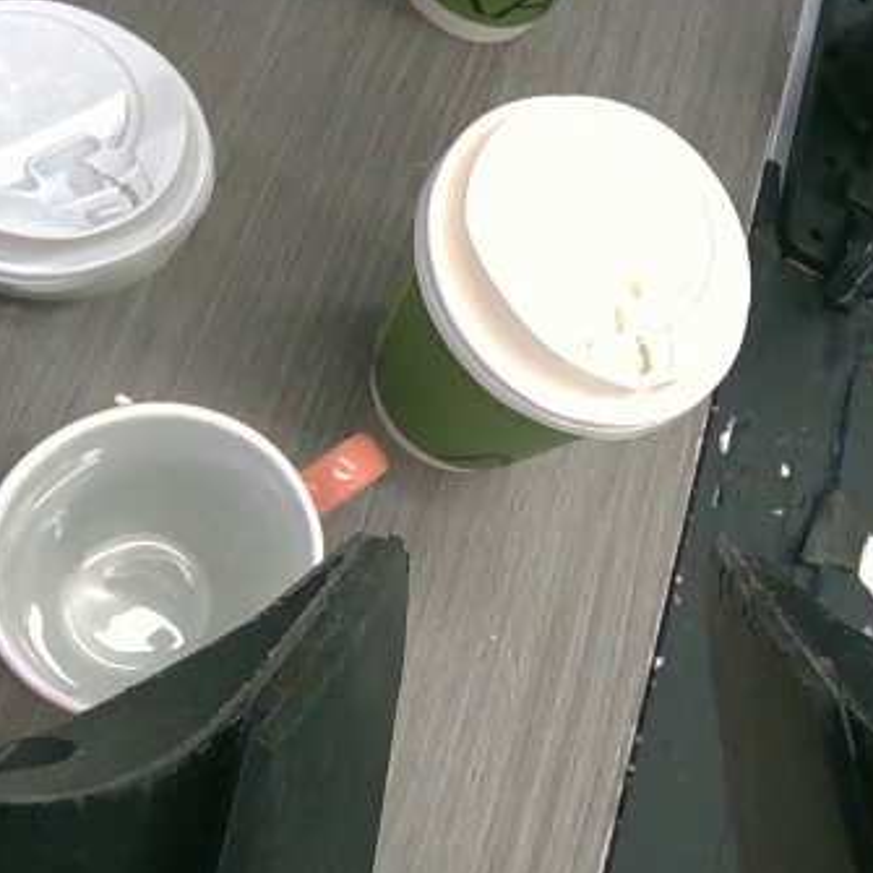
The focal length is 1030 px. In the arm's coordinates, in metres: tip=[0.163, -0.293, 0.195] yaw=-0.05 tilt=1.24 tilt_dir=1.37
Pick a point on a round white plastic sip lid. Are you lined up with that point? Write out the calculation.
Round white plastic sip lid: at (37, 147)
Spot straight below the gripper: (318, 673)
Offset right in the image ~ -0.095 m
Offset up in the image ~ 0.136 m
Image right, in the arm's axes = (cos(yaw), sin(yaw)) = (cos(-0.05), sin(-0.05)) = (0.999, -0.050)
Image up, in the arm's axes = (-sin(yaw), cos(yaw)) = (0.050, 0.999)
Move = offset right * image right + offset up * image up = -0.095 * (0.999, -0.050) + 0.136 * (0.050, 0.999) = (-0.088, 0.141) m
Target = tip + move = (0.163, -0.293) + (-0.088, 0.141) = (0.075, -0.152) m
Distance to move = sqrt((-0.088)**2 + 0.141**2) = 0.166 m
Lined up (within 0.02 m)? 0.166 >= 0.02, so no
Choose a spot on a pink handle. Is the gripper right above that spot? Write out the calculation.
Pink handle: at (355, 465)
Spot straight below the gripper: (318, 673)
Offset right in the image ~ -0.008 m (measured in the arm's xy plane; from this camera angle, the point appears right of the landing spot)
Offset up in the image ~ 0.045 m
Image right, in the arm's axes = (cos(yaw), sin(yaw)) = (cos(-0.05), sin(-0.05)) = (0.999, -0.050)
Image up, in the arm's axes = (-sin(yaw), cos(yaw)) = (0.050, 0.999)
Move = offset right * image right + offset up * image up = -0.008 * (0.999, -0.050) + 0.045 * (0.050, 0.999) = (-0.006, 0.045) m
Target = tip + move = (0.163, -0.293) + (-0.006, 0.045) = (0.157, -0.248) m
Distance to move = sqrt((-0.006)**2 + 0.045**2) = 0.045 m
Lined up (within 0.02 m)? 0.045 >= 0.02, so no
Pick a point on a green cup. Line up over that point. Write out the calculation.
Green cup: at (472, 394)
Spot straight below the gripper: (318, 673)
Offset right in the image ~ 0.018 m
Offset up in the image ~ 0.062 m
Image right, in the arm's axes = (cos(yaw), sin(yaw)) = (cos(-0.05), sin(-0.05)) = (0.999, -0.050)
Image up, in the arm's axes = (-sin(yaw), cos(yaw)) = (0.050, 0.999)
Move = offset right * image right + offset up * image up = 0.018 * (0.999, -0.050) + 0.062 * (0.050, 0.999) = (0.021, 0.061) m
Target = tip + move = (0.163, -0.293) + (0.021, 0.061) = (0.184, -0.232) m
Distance to move = sqrt(0.021**2 + 0.061**2) = 0.065 m
Lined up before moving (within 0.02 m)? 0.065 >= 0.02, so no
